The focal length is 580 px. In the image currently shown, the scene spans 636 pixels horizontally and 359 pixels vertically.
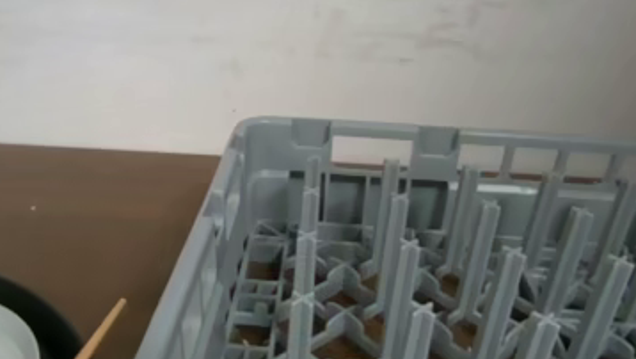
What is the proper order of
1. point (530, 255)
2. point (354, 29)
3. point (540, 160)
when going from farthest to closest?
point (354, 29), point (540, 160), point (530, 255)

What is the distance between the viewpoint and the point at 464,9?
0.567 meters

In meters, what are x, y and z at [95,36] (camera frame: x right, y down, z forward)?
(-0.225, -0.144, 0.572)

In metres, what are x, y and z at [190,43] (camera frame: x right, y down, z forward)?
(-0.128, -0.135, 0.577)

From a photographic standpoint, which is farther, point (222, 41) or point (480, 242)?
point (222, 41)

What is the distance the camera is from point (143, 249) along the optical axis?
448 millimetres

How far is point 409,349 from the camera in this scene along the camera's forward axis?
0.268 meters

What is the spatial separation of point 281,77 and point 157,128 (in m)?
0.145

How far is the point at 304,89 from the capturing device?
0.597m

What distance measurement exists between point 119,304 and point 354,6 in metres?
0.359

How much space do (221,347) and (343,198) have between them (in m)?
0.181

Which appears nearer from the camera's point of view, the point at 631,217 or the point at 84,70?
the point at 631,217

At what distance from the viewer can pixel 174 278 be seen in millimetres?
246

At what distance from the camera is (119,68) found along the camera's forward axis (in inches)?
23.06

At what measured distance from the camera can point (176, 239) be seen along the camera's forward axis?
466 mm

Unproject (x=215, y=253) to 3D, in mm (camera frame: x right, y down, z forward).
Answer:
(-55, 40, 303)

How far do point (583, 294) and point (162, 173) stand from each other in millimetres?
389

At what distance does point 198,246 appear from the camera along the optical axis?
271 mm

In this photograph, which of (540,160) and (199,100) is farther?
(199,100)

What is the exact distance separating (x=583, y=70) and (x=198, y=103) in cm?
38.4

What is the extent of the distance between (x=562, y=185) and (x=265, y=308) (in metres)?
0.239

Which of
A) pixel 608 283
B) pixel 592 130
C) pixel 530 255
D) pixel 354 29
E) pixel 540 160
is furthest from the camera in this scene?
pixel 592 130

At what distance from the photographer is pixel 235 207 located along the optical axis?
0.366 metres
